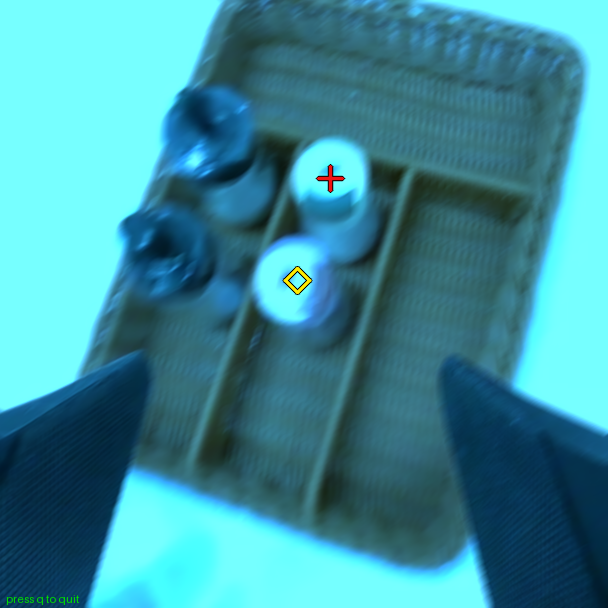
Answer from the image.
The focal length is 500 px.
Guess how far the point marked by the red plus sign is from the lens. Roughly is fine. 308 mm
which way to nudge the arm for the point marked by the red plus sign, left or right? Right
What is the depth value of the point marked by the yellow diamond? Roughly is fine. 296 mm
